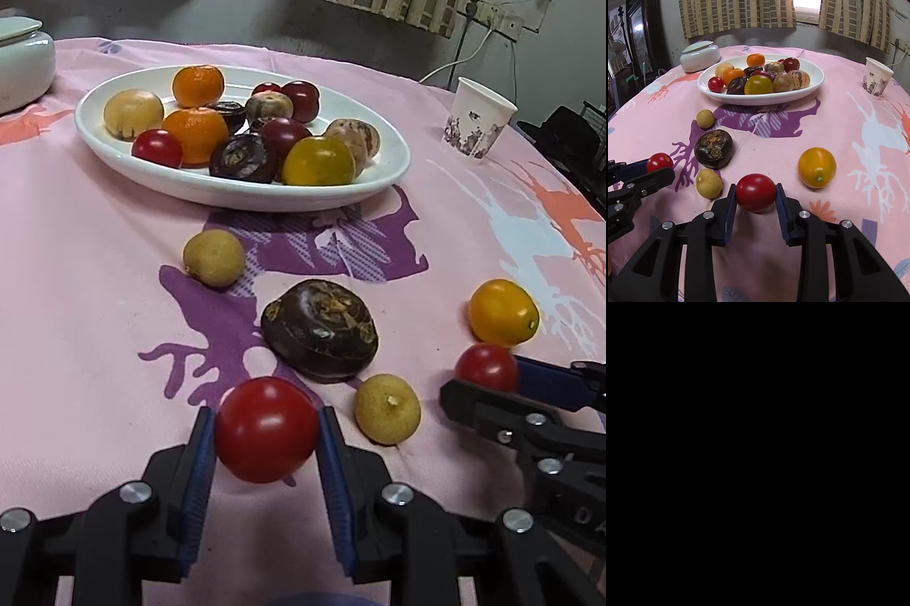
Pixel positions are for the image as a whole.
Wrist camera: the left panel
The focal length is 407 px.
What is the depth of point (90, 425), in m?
0.135
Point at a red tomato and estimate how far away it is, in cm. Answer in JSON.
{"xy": [266, 428], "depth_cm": 10.7}
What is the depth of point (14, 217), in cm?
19.8
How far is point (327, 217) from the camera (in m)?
0.251
